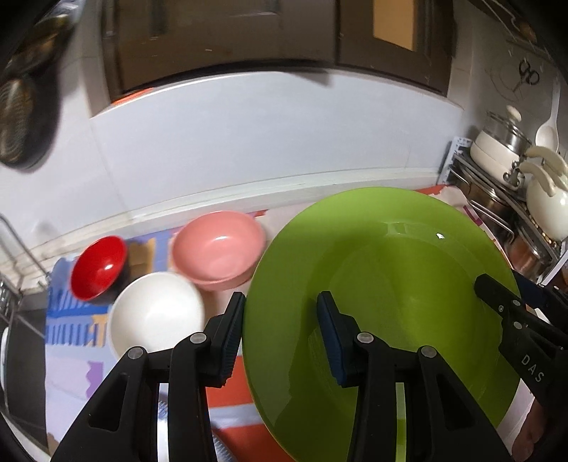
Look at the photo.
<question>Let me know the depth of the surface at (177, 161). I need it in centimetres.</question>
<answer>~29.4 centimetres.</answer>
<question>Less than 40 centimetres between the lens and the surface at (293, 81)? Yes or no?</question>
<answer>Yes.</answer>
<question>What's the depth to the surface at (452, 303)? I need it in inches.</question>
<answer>~4.7 inches.</answer>
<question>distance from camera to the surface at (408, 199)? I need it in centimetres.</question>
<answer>~15.2 centimetres.</answer>
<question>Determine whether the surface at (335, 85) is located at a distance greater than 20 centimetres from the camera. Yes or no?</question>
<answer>Yes.</answer>
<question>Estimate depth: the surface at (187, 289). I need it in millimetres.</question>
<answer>~231 millimetres.</answer>
